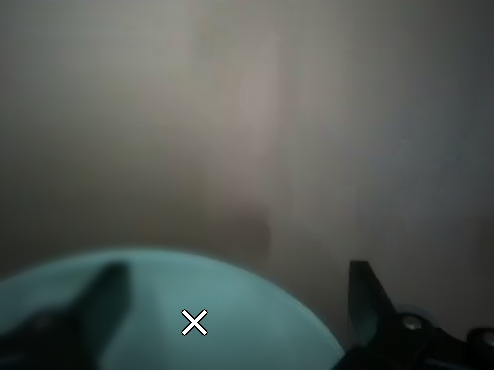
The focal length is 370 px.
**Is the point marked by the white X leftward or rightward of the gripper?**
left

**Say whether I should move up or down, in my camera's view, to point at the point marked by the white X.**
down

